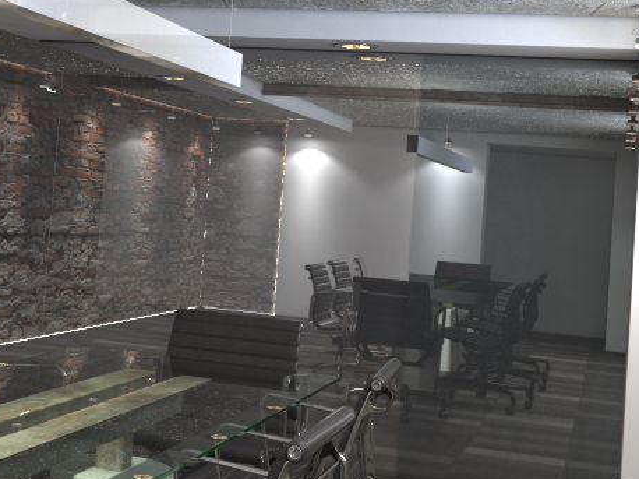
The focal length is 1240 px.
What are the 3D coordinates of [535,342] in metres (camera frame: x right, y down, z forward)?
(0.98, 0.46, 5.86)

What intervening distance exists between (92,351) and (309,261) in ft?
6.98

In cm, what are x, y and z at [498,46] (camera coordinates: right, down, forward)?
(79, -86, 556)

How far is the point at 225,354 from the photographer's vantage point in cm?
447

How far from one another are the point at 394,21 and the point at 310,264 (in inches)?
50.4

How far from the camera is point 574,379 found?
5.83 m

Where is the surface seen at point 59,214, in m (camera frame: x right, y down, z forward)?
(-1.37, -0.13, 6.42)

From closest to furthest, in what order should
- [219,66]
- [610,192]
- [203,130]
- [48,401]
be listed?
[48,401], [219,66], [610,192], [203,130]

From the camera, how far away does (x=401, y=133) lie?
6.01 meters

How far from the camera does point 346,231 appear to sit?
239 inches

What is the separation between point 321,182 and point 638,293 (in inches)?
62.1

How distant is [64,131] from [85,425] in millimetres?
3776

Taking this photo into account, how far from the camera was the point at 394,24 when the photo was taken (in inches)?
220

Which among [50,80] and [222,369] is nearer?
[222,369]

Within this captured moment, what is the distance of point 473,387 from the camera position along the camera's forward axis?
5.93 metres

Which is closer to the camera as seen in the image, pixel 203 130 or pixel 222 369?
pixel 222 369

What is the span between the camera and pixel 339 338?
6.09m

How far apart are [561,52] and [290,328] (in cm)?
202

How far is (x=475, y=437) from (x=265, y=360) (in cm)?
181

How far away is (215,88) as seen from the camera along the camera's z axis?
6.22 m

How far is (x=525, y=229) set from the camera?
586 cm

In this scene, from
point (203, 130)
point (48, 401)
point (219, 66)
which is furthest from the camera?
point (203, 130)

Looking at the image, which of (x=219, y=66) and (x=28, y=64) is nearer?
(x=219, y=66)
